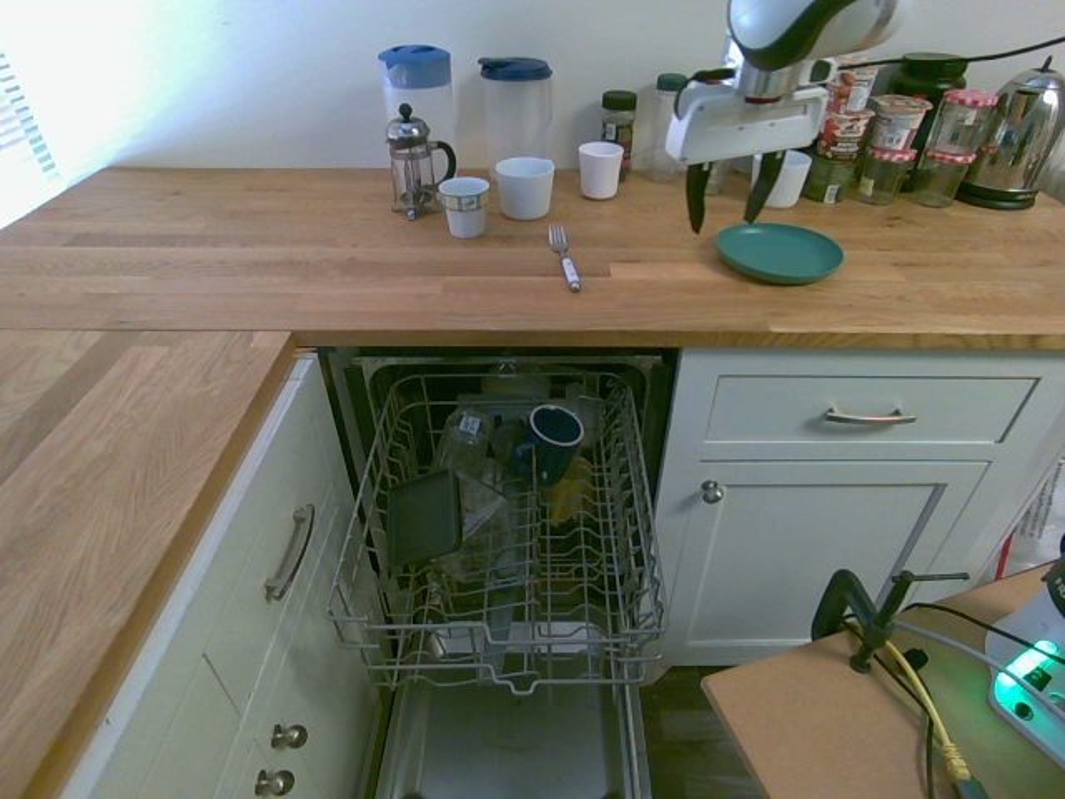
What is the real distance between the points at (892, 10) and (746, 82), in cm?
15.0
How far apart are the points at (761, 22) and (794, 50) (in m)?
0.038
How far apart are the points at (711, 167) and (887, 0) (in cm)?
23.6
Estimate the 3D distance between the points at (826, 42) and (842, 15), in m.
0.023
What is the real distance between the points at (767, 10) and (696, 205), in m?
0.273
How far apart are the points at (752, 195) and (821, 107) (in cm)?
12.5
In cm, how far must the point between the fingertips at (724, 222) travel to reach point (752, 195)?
4.9
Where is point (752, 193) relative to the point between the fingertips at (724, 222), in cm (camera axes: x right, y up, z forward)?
3.5, 3.5, -0.5
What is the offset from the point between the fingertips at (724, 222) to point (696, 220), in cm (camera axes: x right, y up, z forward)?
-4.4, -0.5, -2.8
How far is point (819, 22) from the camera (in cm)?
54.8
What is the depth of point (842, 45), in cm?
60.4
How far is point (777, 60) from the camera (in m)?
0.589
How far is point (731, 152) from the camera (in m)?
0.773
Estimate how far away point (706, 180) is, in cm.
79.4
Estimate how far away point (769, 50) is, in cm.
58.2
